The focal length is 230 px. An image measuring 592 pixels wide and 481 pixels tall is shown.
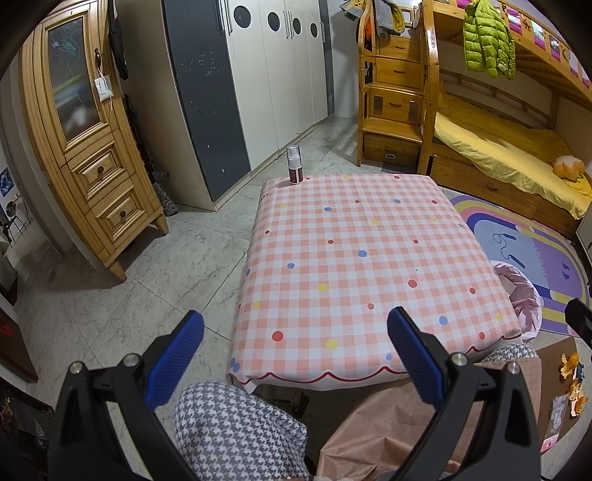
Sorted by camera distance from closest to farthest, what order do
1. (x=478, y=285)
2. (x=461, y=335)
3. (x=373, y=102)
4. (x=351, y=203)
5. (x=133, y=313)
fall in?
(x=461, y=335)
(x=478, y=285)
(x=351, y=203)
(x=133, y=313)
(x=373, y=102)

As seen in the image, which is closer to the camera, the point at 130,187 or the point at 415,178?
the point at 415,178

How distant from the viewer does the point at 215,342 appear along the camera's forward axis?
0.72 metres

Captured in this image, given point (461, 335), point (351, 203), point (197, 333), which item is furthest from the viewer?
point (351, 203)

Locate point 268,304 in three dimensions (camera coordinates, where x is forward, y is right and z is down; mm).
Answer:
(324, -39, 78)

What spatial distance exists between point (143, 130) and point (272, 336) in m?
1.35

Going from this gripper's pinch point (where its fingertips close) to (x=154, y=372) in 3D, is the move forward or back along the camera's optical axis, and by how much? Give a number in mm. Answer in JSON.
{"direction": "back", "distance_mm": 67}

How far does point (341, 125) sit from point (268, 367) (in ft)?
8.29

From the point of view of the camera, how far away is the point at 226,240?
1.07 metres

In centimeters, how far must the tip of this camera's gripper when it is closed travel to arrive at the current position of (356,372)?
17.8

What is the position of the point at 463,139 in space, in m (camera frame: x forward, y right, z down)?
(0.983, 1.026, -0.678)

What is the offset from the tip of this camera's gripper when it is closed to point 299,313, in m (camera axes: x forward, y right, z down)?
(0.176, 0.006, 0.053)

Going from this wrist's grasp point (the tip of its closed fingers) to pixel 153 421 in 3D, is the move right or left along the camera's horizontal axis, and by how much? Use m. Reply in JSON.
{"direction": "left", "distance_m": 0.040}

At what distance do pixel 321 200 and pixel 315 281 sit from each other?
215mm

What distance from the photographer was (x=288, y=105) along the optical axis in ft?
5.06

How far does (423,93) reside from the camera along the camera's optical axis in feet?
3.96

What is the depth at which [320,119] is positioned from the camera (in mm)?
2160

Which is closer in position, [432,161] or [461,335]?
[461,335]

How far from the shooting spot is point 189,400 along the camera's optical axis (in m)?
0.20

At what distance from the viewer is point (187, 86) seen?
0.75m

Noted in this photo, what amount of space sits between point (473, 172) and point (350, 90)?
1.90 m

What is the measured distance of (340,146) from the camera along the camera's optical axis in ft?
5.80

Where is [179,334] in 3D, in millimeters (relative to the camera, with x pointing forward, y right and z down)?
(87, -51, 37)

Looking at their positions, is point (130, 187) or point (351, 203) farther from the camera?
point (130, 187)

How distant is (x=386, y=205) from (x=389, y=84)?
1.71 m

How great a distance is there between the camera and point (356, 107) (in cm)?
233.3

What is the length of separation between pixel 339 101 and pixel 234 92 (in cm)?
187.9
